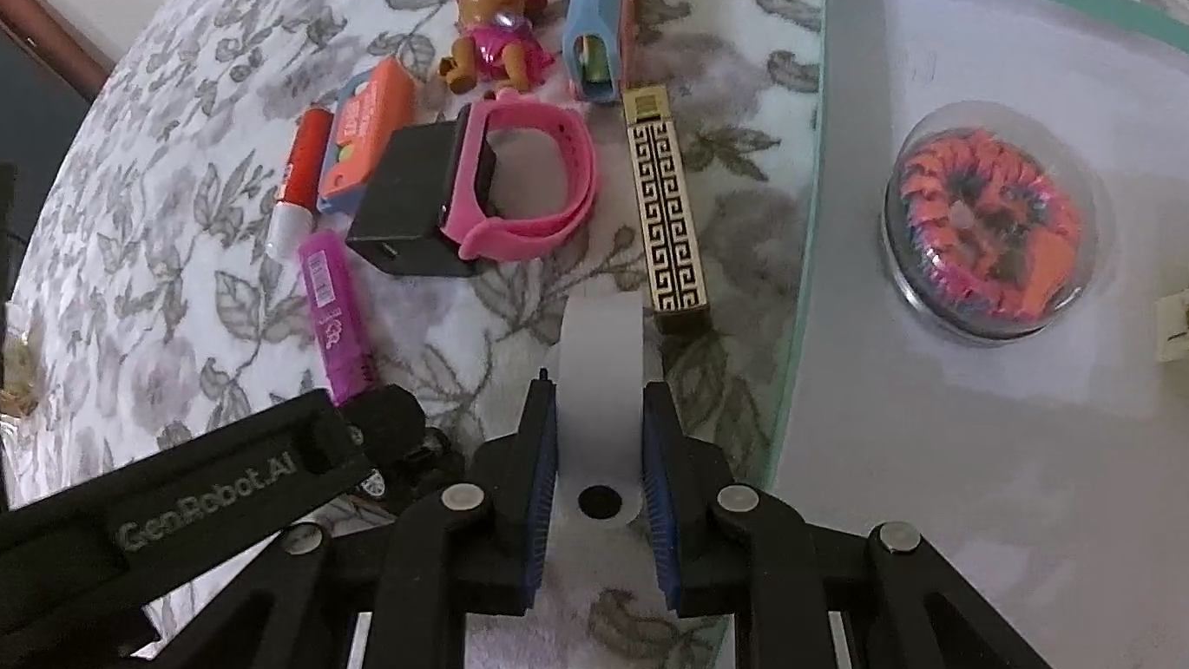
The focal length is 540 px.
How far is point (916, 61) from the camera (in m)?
0.167
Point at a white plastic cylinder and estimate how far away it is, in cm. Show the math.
Position in the image: (599, 383)
Opposite edges: (556, 409), (640, 410)
Span in pixels = sqrt((640 - 556)^2 + (410 - 409)^2) = 84 px
Physical span ≈ 1.7 cm
Depth = focal length * physical span / span in pixels = 540 * 1.7 / 84 = 10.9 cm
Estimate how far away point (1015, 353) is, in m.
0.121
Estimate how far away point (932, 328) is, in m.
0.133
